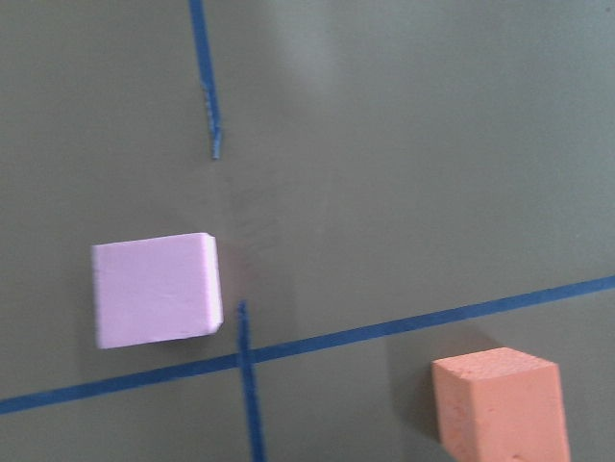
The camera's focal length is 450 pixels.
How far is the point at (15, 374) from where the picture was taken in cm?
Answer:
30.3 cm
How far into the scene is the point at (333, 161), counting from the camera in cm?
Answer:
33.9 cm
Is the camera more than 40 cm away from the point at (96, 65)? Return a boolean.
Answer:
False
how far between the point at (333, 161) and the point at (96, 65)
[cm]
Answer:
18.6 cm
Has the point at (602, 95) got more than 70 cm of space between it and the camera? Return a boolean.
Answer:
False
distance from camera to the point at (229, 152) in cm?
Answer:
33.0 cm
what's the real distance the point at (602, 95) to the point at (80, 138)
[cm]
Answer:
41.2 cm
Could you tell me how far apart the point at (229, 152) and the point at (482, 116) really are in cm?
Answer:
20.1 cm
